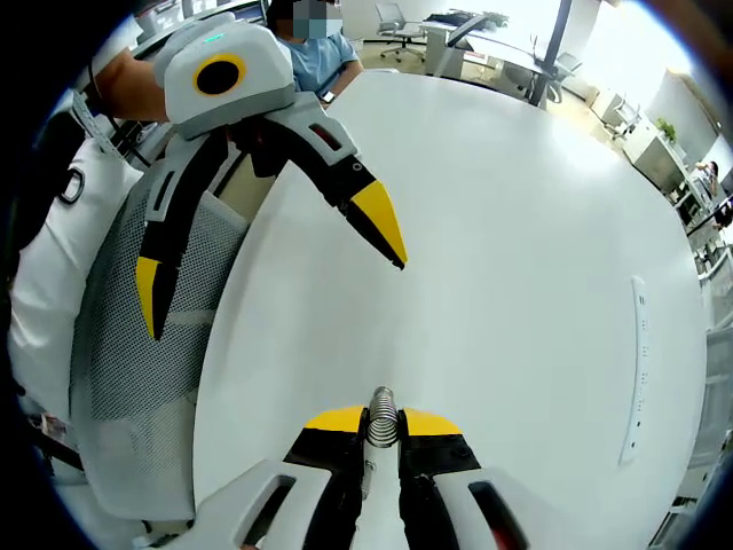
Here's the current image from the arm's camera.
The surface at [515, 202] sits 26.4 cm from the camera.
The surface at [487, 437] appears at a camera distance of 18.4 cm.
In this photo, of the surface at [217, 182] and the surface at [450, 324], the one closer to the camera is the surface at [450, 324].
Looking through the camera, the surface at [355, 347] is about 21.6 cm away.
